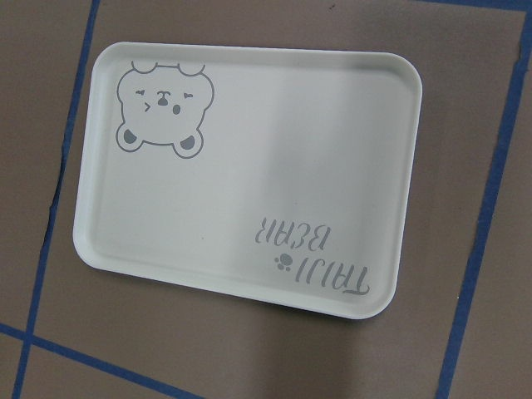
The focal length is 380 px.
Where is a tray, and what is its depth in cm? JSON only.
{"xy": [244, 174], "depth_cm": 35.4}
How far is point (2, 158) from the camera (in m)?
0.418
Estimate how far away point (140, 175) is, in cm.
37.6
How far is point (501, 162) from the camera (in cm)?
30.5
